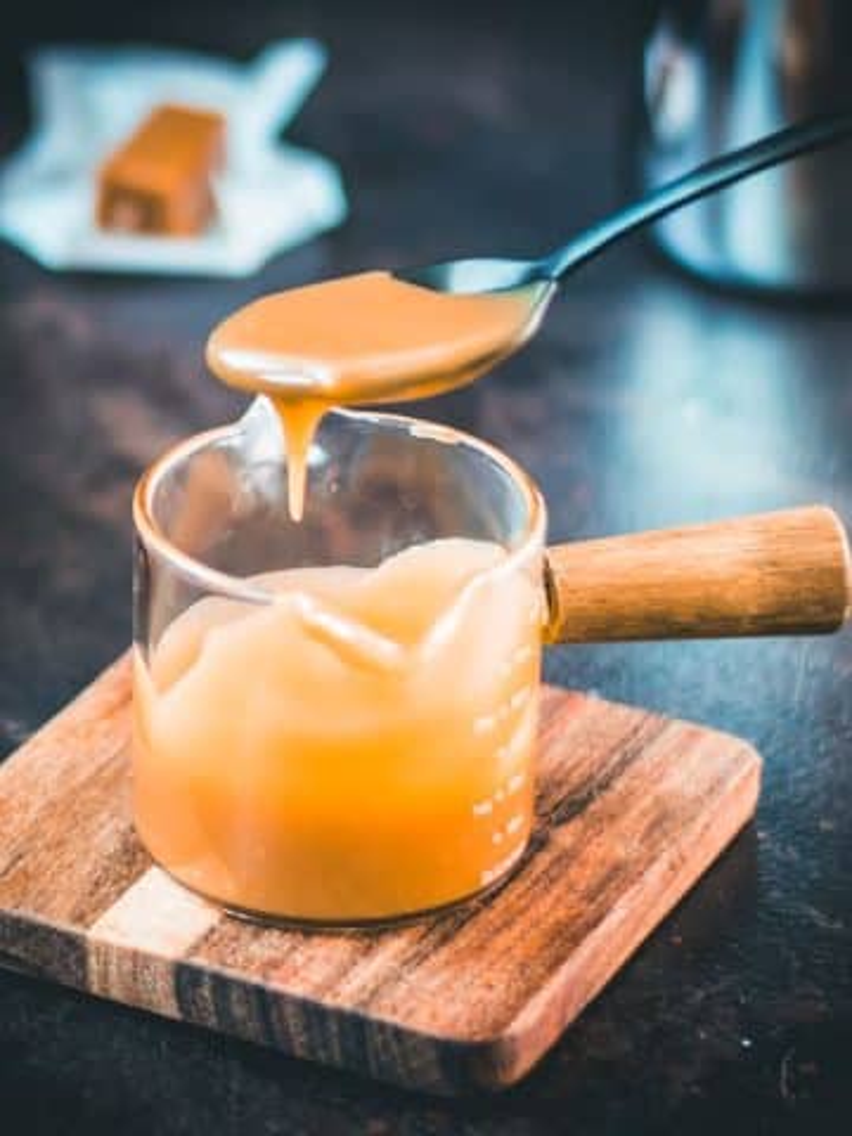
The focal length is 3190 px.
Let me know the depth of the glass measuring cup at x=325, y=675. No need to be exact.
16 inches
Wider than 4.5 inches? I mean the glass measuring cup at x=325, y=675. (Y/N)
N
